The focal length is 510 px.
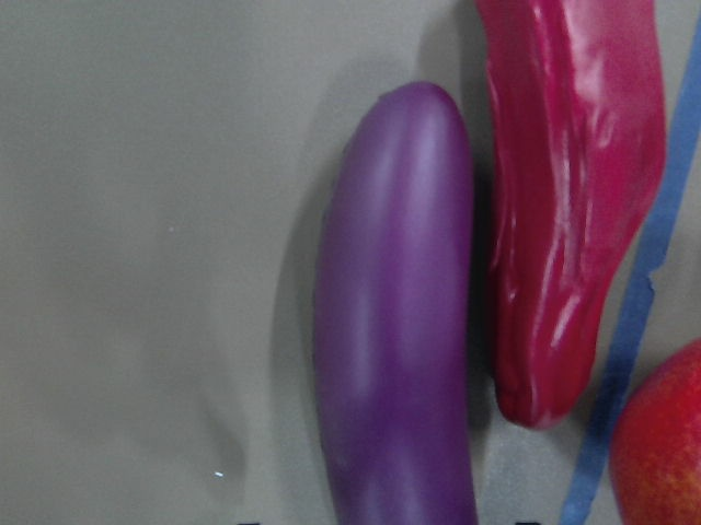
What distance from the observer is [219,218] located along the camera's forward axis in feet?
0.527

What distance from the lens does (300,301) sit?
0.545ft

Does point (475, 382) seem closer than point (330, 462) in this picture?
No

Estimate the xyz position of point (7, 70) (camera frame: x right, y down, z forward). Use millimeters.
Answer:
(-104, -59, 153)

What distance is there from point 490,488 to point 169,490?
0.363 ft

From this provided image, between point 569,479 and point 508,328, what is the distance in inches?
2.78

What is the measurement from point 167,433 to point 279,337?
5.1cm

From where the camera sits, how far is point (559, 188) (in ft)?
0.440

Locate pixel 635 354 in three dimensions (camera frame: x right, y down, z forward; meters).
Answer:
(0.096, 0.030, 0.171)

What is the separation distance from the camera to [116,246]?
16.1cm

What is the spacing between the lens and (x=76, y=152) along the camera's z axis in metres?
0.157

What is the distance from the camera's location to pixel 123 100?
155mm

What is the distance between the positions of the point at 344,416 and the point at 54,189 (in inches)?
4.45

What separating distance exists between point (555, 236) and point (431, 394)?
0.054 m

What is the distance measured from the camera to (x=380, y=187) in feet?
0.424

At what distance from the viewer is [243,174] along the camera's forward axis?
0.159 metres

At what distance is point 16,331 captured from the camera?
0.164 metres

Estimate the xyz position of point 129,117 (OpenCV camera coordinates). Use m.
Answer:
(-0.068, -0.045, 0.156)

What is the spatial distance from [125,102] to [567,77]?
126 mm
